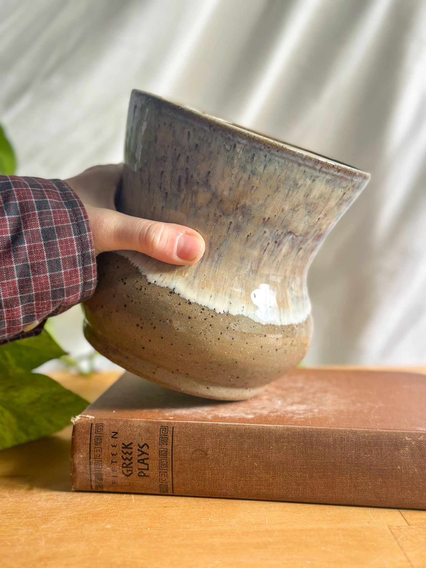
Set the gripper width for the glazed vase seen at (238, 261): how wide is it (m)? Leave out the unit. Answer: 0.159
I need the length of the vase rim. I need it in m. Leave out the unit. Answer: 0.141
